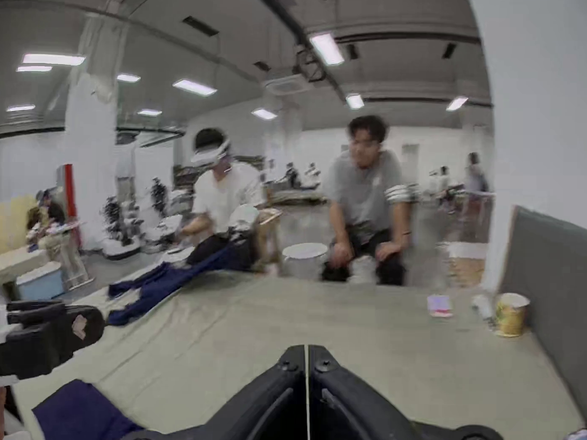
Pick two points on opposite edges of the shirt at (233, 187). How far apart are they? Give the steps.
Actual size ≈ 47.2 cm
Endpoints: (198, 214), (257, 169)
Size in the image = sqrt((257 - 198)^2 + (214 - 169)^2) = 74 px
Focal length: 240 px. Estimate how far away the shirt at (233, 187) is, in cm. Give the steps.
Depth = focal length * actual size / size in the image = 240 * 47.2 / 74 = 153.1 cm
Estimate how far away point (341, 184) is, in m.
1.336
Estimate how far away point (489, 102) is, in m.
5.504
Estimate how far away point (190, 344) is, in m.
0.634
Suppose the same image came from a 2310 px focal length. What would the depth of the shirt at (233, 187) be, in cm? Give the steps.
Depth = focal length * actual size / size in the image = 2310 * 47.2 / 74 = 1473.4 cm
